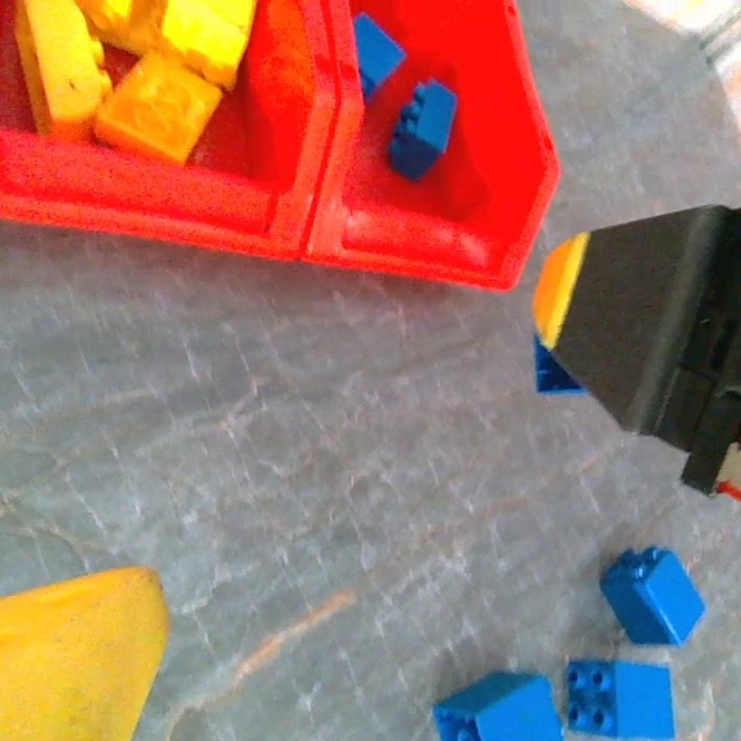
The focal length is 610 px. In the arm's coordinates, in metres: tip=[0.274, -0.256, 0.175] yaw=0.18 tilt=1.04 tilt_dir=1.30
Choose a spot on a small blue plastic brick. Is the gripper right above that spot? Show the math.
Small blue plastic brick: pixel (652, 595)
Going straight down, the gripper lands at: (189, 630)
Error right in the picture: about 0.212 m
Error up in the picture: about 0.019 m
Picture right, in the arm's axes = (cos(yaw), sin(yaw)) = (cos(0.18), sin(0.18)) = (0.984, 0.179)
Picture up, in the arm's axes = (-sin(yaw), cos(yaw)) = (-0.179, 0.984)
Move = error right * picture right + error up * picture up = 0.212 * (0.984, 0.179) + 0.019 * (-0.179, 0.984) = (0.205, 0.057) m
Goal = tip + move = (0.274, -0.256) + (0.205, 0.057) = (0.479, -0.199) m
Length of the move = sqrt(0.205^2 + 0.057^2) = 0.213 m
Lined up (within 0.02 m)? 0.213 >= 0.02, so no
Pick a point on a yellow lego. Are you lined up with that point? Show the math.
Yellow lego: pixel (158, 111)
Going straight down, the gripper lands at: (189, 630)
Error right in the picture: about -0.054 m
Error up in the picture: about 0.192 m
Picture right, in the arm's axes = (cos(yaw), sin(yaw)) = (cos(0.18), sin(0.18)) = (0.984, 0.179)
Picture up, in the arm's axes = (-sin(yaw), cos(yaw)) = (-0.179, 0.984)
Move = error right * picture right + error up * picture up = -0.054 * (0.984, 0.179) + 0.192 * (-0.179, 0.984) = (-0.088, 0.179) m
Goal = tip + move = (0.274, -0.256) + (-0.088, 0.179) = (0.186, -0.077) m
Length of the move = sqrt((-0.088)^2 + 0.179^2) = 0.199 m
Lined up (within 0.02 m)? 0.199 >= 0.02, so no
